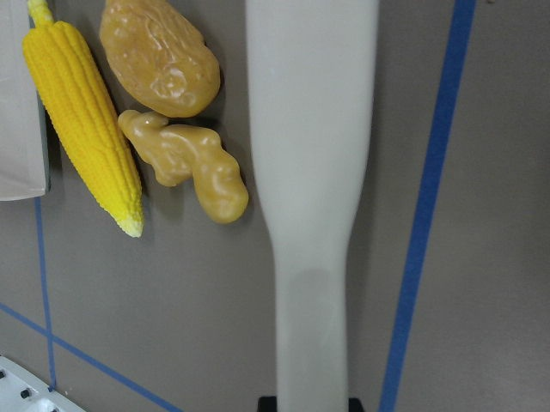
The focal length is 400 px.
Is it the case that the spot at (271, 205) is closer to the camera than the spot at (81, 291)?
Yes
Checking: how far is the spot at (186, 377) from my camera right now?
36.6cm
How far does the camera sit from the spot at (258, 319)?
30.8cm
how much farther is the spot at (439, 43) compared to the spot at (291, 243)
7.7cm
How far does the camera sit from the spot at (278, 203)?
13.1cm
